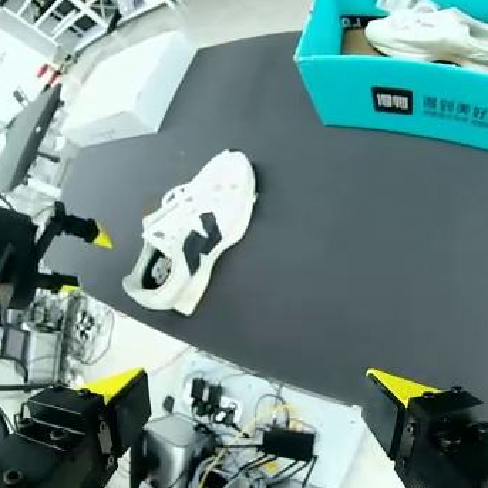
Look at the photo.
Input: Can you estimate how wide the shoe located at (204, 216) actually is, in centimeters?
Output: 12.3 centimeters
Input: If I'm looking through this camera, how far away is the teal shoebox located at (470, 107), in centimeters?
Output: 27.8 centimeters
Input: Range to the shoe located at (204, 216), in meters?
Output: 0.438 meters
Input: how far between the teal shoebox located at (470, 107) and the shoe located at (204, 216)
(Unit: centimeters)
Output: 41.3 centimeters
